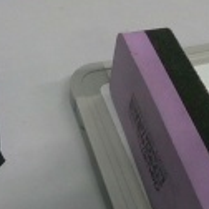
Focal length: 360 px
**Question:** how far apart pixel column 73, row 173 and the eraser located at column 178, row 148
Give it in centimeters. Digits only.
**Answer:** 7.5

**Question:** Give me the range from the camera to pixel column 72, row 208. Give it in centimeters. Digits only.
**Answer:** 18.6

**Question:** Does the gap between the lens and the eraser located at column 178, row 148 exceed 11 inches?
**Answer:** no

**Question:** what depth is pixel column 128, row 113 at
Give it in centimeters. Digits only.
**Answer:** 19.2

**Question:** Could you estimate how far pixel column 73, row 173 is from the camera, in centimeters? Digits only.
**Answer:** 19.8

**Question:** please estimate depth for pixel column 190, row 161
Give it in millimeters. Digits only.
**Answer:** 138

